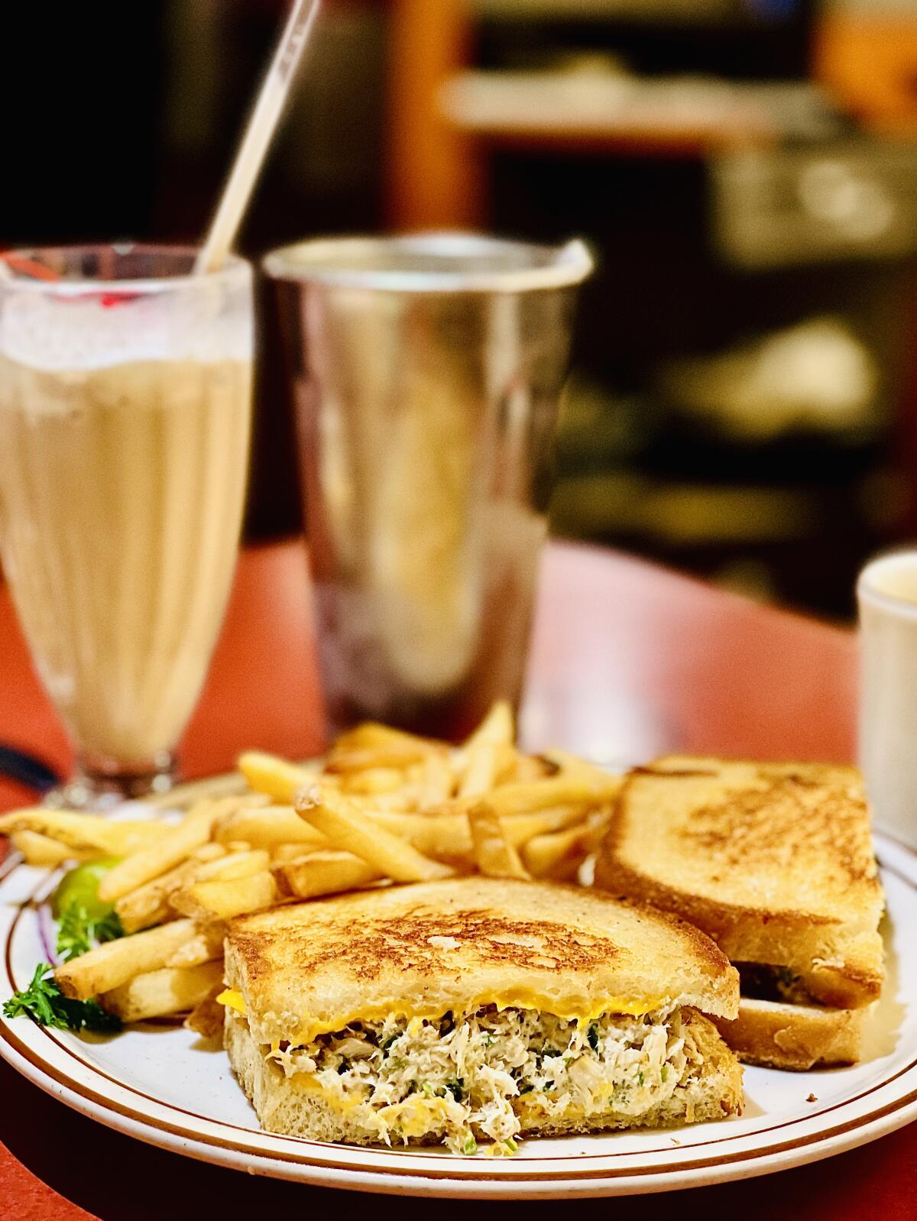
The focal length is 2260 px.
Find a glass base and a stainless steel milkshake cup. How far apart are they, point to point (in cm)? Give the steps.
Glass base: pixel (112, 784), depth ≈ 75.5 cm
Stainless steel milkshake cup: pixel (426, 461), depth ≈ 74.9 cm
Gap across the image ≈ 15.1 cm
Depth gap = 75.5 − 74.9 = 0.6 cm
Distance = √(gap across the image² + depth gap²) = √(15.1² + 0.6²) = 15.1 cm
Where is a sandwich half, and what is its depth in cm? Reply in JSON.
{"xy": [477, 1016], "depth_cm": 55.5}
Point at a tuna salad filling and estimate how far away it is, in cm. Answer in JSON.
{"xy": [492, 1071], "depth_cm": 54.1}
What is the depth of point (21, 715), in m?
0.832
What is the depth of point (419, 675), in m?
0.783
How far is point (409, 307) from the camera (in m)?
0.724
